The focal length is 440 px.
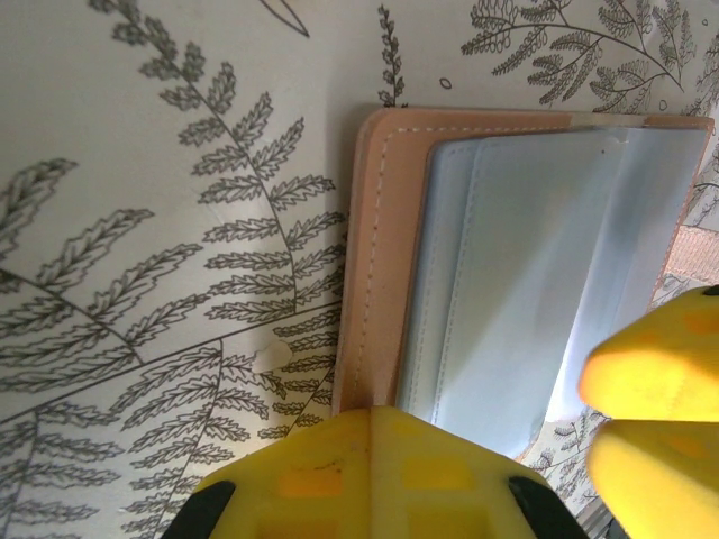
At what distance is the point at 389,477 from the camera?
0.210ft

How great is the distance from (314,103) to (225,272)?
28 millimetres

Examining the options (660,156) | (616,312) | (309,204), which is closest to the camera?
(309,204)

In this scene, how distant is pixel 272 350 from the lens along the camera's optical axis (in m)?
0.07

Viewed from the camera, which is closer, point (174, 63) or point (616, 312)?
point (174, 63)

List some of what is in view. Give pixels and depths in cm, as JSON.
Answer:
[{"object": "wallet", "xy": [506, 258], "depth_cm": 10.2}]

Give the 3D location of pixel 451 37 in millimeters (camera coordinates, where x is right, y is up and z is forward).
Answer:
(15, 40, 75)

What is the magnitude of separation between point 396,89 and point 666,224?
146 millimetres

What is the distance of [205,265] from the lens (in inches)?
2.45

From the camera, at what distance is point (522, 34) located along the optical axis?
8.6 cm

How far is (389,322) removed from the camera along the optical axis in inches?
3.37

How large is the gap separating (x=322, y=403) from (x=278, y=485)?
2.4 cm

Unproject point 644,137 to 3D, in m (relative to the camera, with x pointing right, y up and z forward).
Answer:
(0.084, 0.040, 0.130)

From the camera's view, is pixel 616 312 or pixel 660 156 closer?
pixel 660 156

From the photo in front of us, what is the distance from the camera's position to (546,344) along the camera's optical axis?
0.14 metres

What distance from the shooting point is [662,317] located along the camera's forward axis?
10.7cm

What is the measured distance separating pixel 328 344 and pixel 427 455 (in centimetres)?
2.6

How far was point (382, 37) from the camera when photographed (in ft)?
0.22
